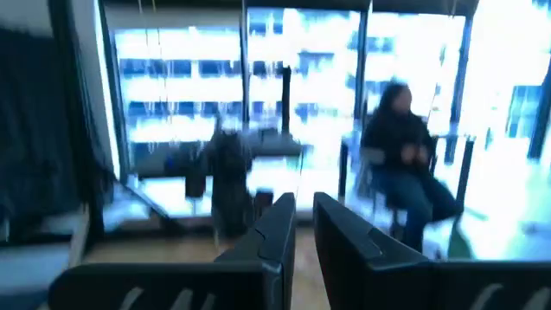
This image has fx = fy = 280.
(1) depth of the point at column 342, row 15 relative to the point at column 22, row 171, how much more
In cm, please. Digits only.
Solution: 92
(2) depth of the point at column 525, row 26 relative to the point at column 180, row 69, how much more
In cm, please. Digits only.
Solution: 53
(3) depth of the point at column 533, row 105 relative to the point at column 348, row 33, how much more
In cm, please. Digits only.
Solution: 44
(4) i need the depth for the point at column 387, row 14
In cm, please. Digits only.
Solution: 185
(5) Please give distance of the point at column 22, row 171 from the point at column 348, row 33. In cm, please. Digits only.
Solution: 176
(6) Estimate the true distance between the point at column 533, row 105 and the point at column 525, row 26. In cm, please. Digits only.
Solution: 62
